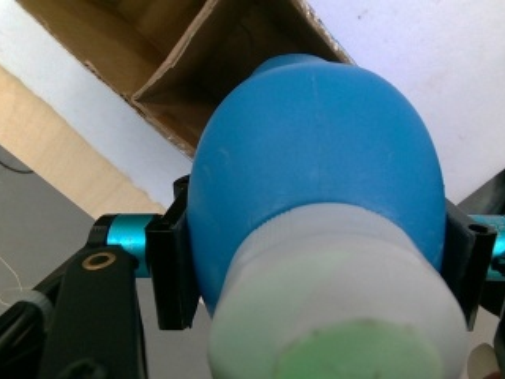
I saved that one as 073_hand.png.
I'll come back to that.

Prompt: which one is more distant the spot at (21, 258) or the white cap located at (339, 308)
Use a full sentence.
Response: When the spot at (21, 258) and the white cap located at (339, 308) are compared by camera distance, the farther is the spot at (21, 258).

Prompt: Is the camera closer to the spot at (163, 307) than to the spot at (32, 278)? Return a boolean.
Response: true

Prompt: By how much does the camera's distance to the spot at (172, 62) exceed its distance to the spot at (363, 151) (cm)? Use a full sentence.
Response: Taking the spot at (363, 151) as the reference, the spot at (172, 62) is farther away by 10.1 centimetres.

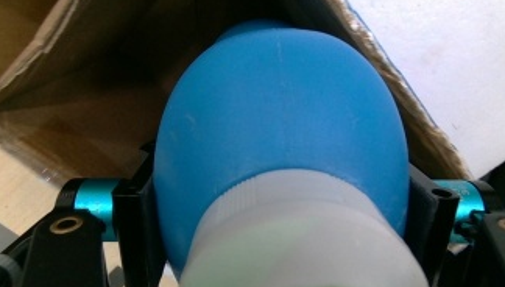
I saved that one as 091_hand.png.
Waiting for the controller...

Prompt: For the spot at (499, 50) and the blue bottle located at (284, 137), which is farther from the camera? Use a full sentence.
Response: Ranking the spot at (499, 50) and the blue bottle located at (284, 137) by depth, the farther comes out as the spot at (499, 50).

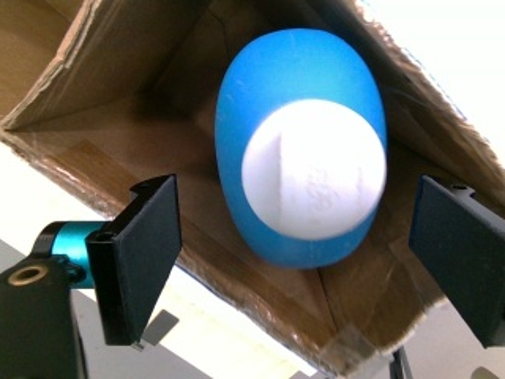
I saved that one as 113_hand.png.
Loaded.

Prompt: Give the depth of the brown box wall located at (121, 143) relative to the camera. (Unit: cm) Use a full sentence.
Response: The camera sees the brown box wall located at (121, 143) at a depth of 15.0 centimetres.

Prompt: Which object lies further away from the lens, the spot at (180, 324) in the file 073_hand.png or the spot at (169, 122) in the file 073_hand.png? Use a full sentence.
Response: Checking the spot at (180, 324) in the file 073_hand.png against the spot at (169, 122) in the file 073_hand.png, the farther from the camera turns out to be the spot at (169, 122) in the file 073_hand.png.

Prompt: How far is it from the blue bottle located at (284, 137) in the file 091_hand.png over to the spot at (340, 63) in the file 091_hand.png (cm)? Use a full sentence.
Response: distance from the blue bottle located at (284, 137) in the file 091_hand.png to the spot at (340, 63) in the file 091_hand.png is roughly 2.4 centimetres

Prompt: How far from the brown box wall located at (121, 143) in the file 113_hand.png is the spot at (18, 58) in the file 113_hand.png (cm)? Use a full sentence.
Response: As the crow flies, the spot at (18, 58) in the file 113_hand.png to the brown box wall located at (121, 143) in the file 113_hand.png is 5.6 centimetres.

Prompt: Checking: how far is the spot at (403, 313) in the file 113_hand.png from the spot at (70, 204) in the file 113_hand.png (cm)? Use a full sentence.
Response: From the spot at (403, 313) in the file 113_hand.png to the spot at (70, 204) in the file 113_hand.png it is 27.8 centimetres.

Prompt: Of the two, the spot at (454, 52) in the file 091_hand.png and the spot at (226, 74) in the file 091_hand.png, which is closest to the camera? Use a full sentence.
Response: Looking at the spot at (454, 52) in the file 091_hand.png and the spot at (226, 74) in the file 091_hand.png, what sits nearer the lens is the spot at (226, 74) in the file 091_hand.png.

